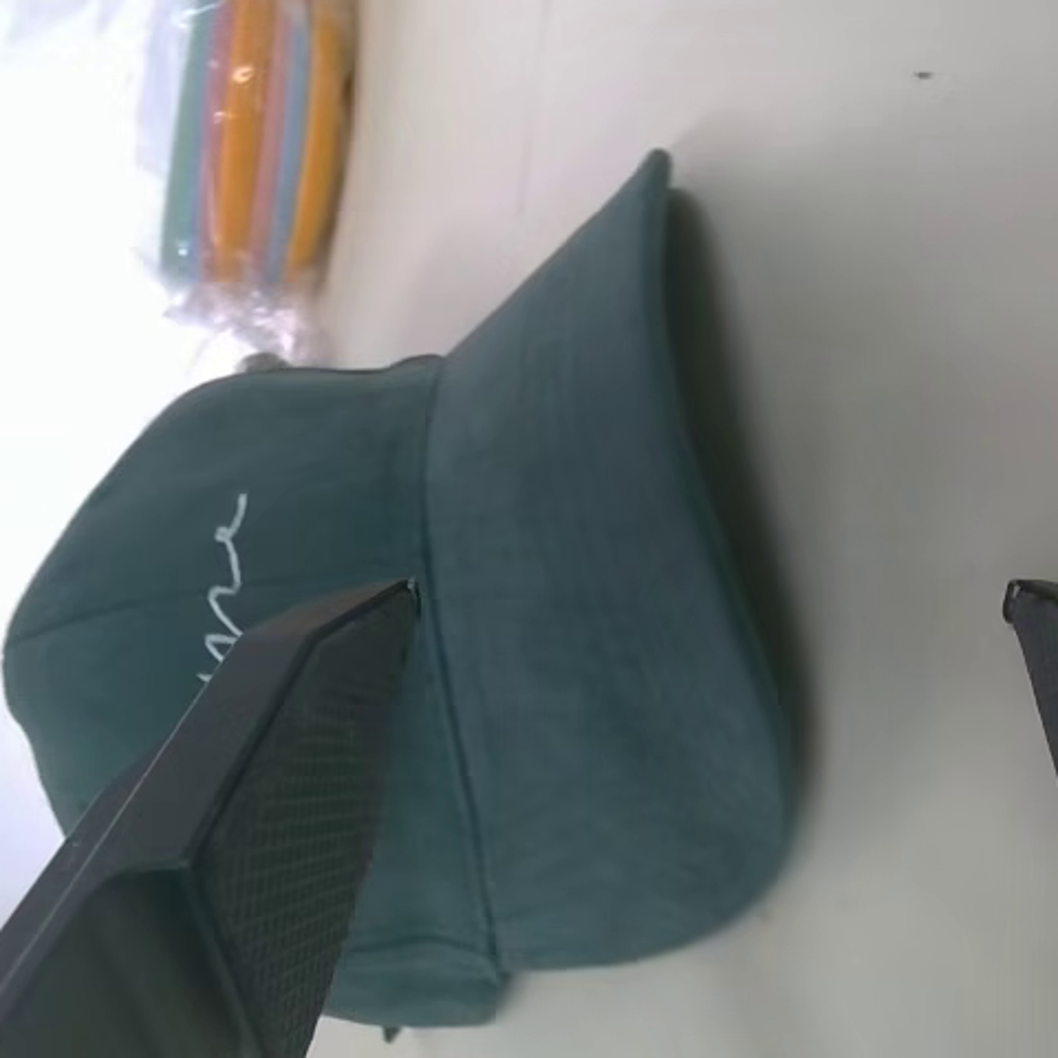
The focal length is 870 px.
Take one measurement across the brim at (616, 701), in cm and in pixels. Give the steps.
Real size ≈ 13.0 cm
Endpoints: (533, 277), (665, 948)
Size in the image = √((665 - 533)² + (948 - 277)²) = 684 px
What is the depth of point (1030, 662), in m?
0.095
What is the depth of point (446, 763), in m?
0.178
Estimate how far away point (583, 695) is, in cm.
15.0
